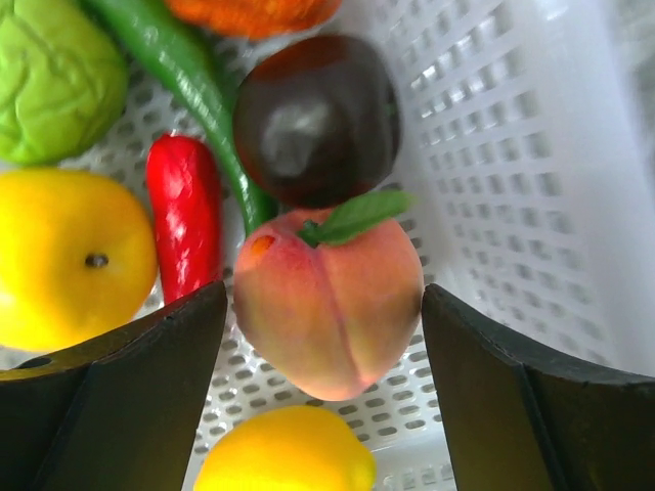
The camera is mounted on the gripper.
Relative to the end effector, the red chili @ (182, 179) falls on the left.
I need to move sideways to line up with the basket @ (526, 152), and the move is 5.6 centimetres to the right.
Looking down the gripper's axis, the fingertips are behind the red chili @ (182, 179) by 4.8 centimetres.
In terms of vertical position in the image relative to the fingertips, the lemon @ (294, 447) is further down.
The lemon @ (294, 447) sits 7.5 centimetres from the gripper's fingertips.
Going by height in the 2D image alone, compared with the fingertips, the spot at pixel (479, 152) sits higher.
